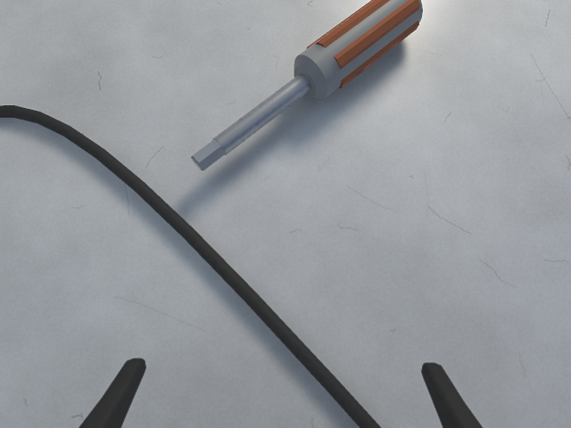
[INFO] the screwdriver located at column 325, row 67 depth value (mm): 124
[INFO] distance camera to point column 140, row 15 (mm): 153
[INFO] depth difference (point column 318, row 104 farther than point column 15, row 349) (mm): 29
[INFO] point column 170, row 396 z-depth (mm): 107
